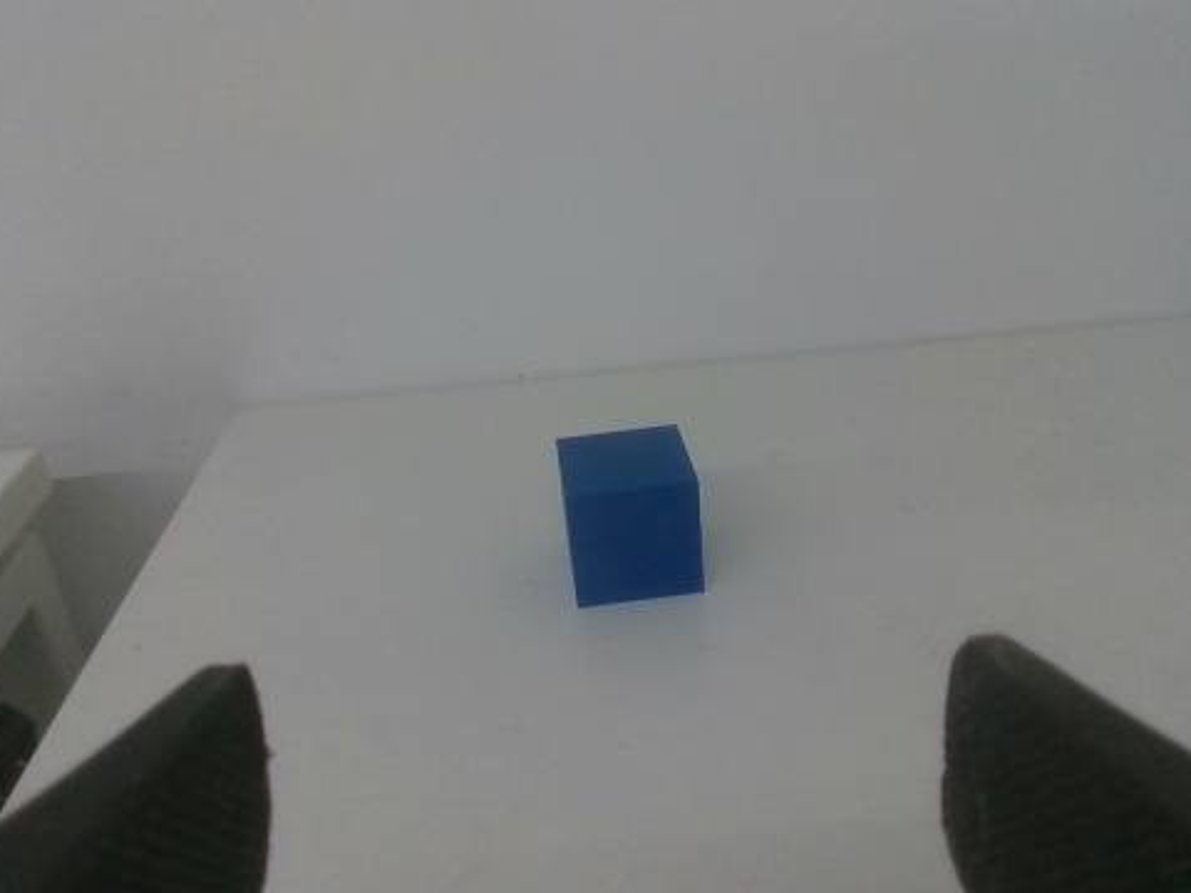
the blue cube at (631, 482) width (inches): 2.0
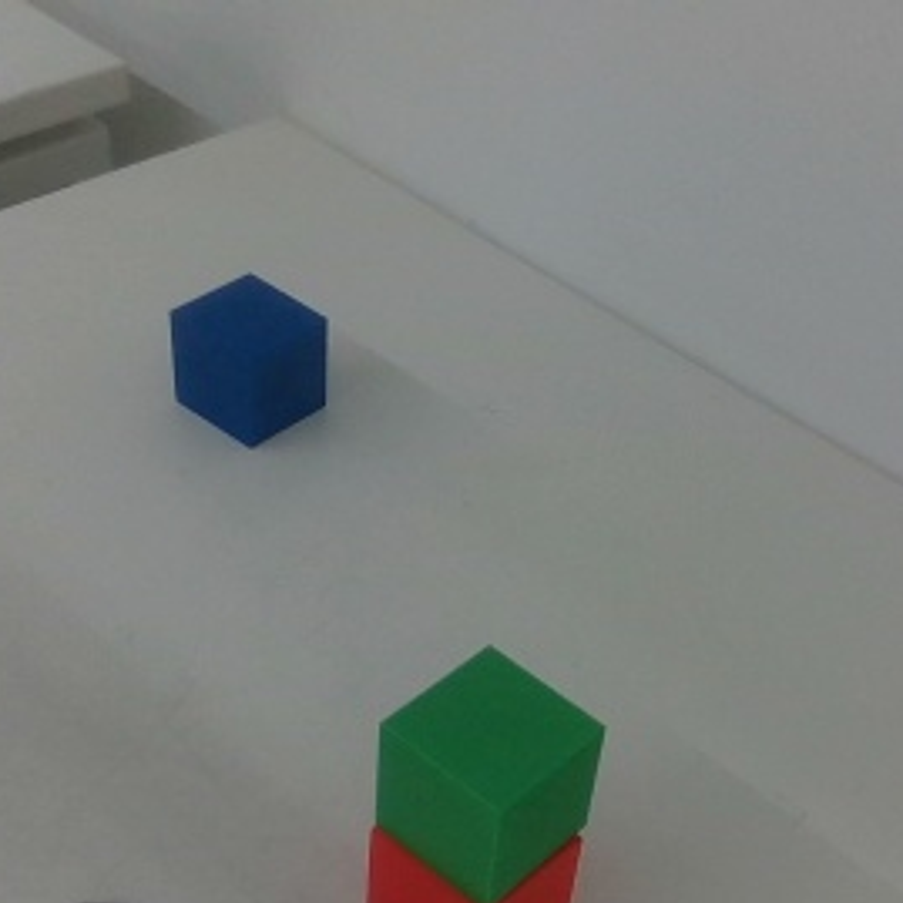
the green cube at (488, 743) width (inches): 2.7
